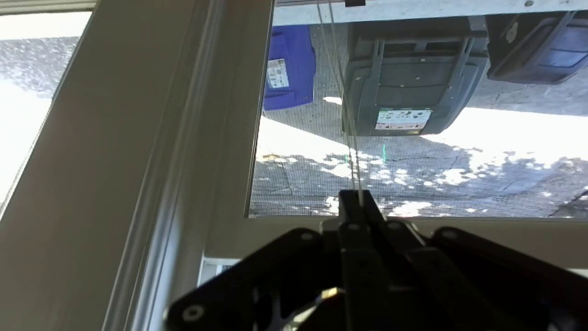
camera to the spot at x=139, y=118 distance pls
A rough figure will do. roughly 37 centimeters
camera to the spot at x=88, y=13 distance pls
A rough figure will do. roughly 56 centimeters
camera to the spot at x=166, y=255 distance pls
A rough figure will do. roughly 32 centimeters
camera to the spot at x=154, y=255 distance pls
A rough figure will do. roughly 31 centimeters
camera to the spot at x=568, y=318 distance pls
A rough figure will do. roughly 9 centimeters
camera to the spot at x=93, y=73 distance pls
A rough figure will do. roughly 41 centimeters
